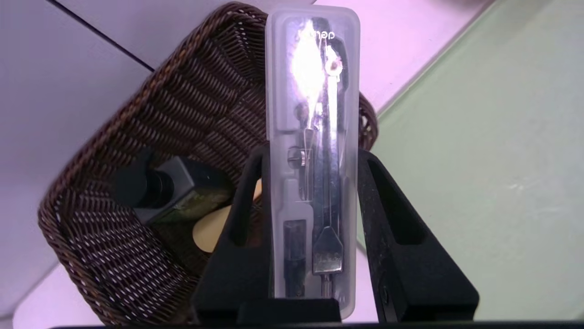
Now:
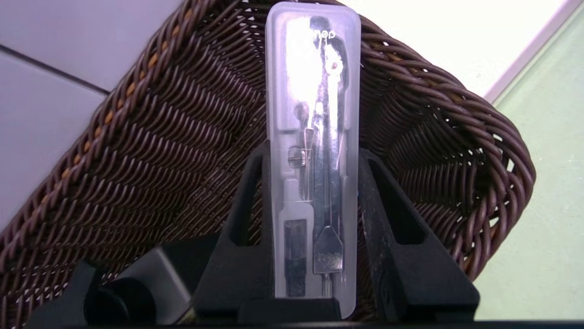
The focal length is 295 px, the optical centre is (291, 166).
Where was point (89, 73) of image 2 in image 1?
[146, 57]
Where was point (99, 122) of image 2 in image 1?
[146, 87]
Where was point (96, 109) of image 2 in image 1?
[145, 79]
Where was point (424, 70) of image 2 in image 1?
hidden
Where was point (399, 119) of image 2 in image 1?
hidden
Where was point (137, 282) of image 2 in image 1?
[164, 174]
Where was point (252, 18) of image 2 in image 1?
[243, 33]
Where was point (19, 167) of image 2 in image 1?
[99, 108]
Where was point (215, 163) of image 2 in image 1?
[213, 127]
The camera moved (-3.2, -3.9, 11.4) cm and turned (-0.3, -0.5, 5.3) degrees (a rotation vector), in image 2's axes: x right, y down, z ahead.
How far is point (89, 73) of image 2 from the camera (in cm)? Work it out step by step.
Same point in image 1: (146, 57)
Lens distortion: small
Corrected for the turn = (146, 57) rotated by (0.3, 0.5, -5.3) degrees = (139, 69)
Disparity in x = 139 - 89 = 50 px
Pixels from centre = 139 - 291 = -152 px
Depth = (focal length * move right - pixels from centre * move ahead) / disparity = (295 * (-3.2) - (-152) * 11.4) / 50 = (-944 - (-1732.8)) / 50 = 788.8 / 50 = 15.8 cm
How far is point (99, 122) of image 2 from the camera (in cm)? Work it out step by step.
Same point in image 1: (146, 87)
Lens distortion: small
Corrected for the turn = (146, 87) rotated by (0.3, 0.5, -5.3) degrees = (142, 99)
Disparity in x = 142 - 99 = 43 px
Pixels from centre = 142 - 291 = -149 px
Depth = (focal length * move right - pixels from centre * move ahead) / disparity = (295 * (-3.2) - (-149) * 11.4) / 43 = (-944 - (-1698.6)) / 43 = 754.6 / 43 = 17.5 cm
